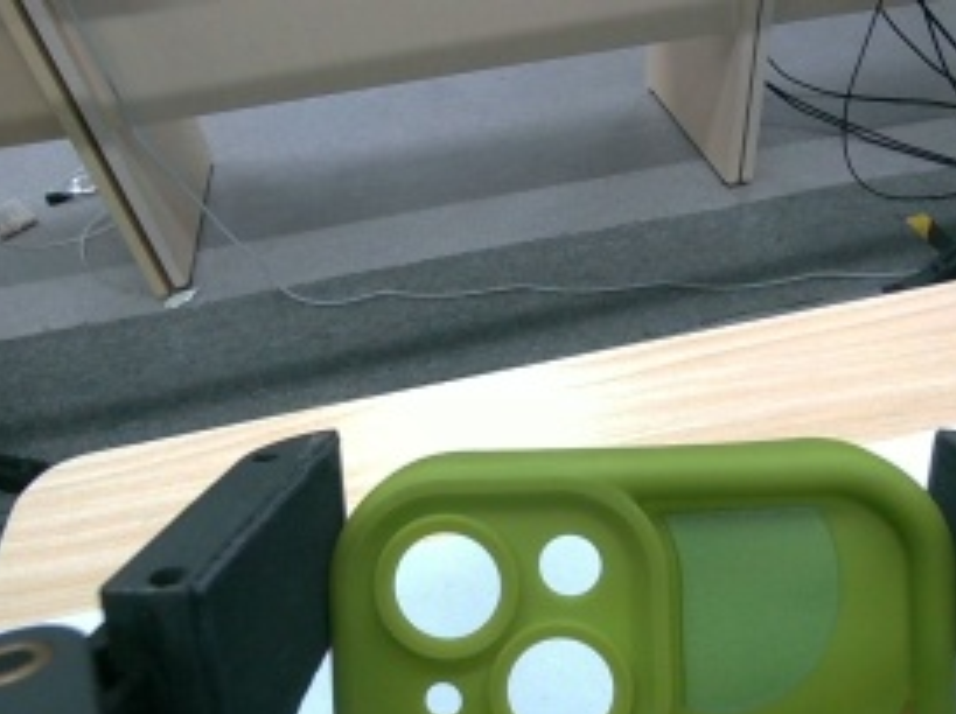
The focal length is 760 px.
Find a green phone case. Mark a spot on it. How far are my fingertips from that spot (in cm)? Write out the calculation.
Where the fingertips would meet: pixel (633, 472), depth ≈ 11.4 cm
Green phone case: pixel (646, 624), depth ≈ 8.4 cm
Ahead = object depth − fingertip depth = 8.4 − 11.4 = -3.0 cm
Right of the fingertips ≈ -0.1 cm
Down from the fingertips ≈ 1.5 cm
Total distance = √(ahead² + right² + down²) = √((-3.0)² + (-0.1)² + 1.5²) = 3.4 cm
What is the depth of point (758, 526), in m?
0.087
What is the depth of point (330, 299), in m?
1.502
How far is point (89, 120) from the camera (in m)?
1.283
